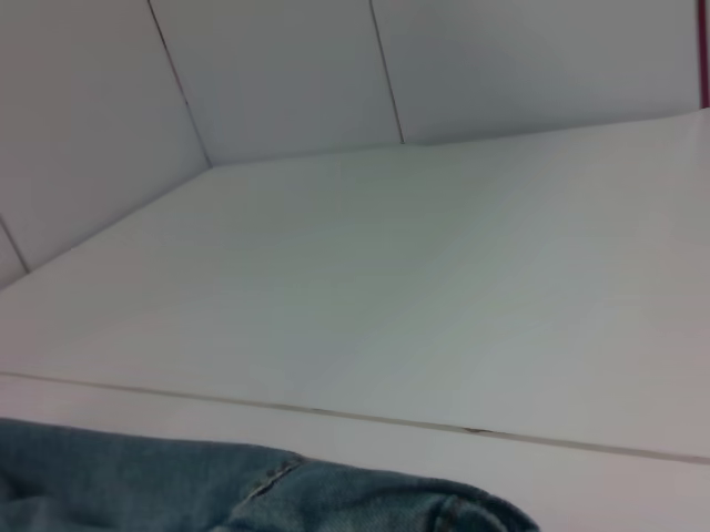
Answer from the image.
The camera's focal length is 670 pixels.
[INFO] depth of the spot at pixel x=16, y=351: 27.2in
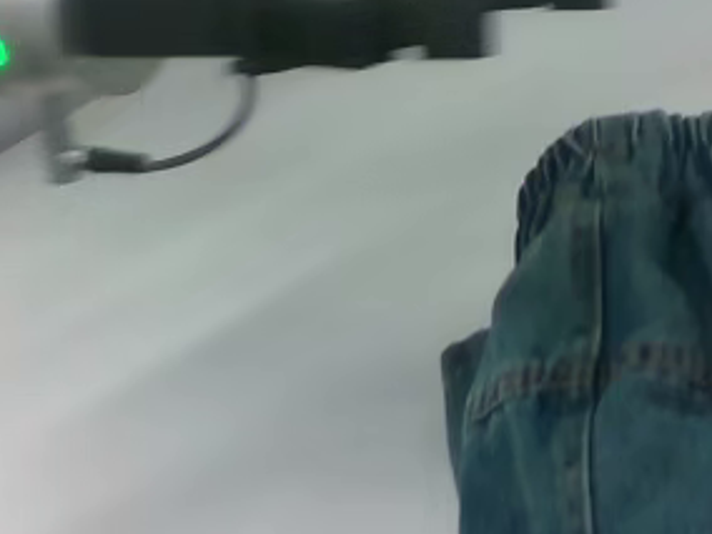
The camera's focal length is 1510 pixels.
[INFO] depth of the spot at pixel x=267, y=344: 23.6in
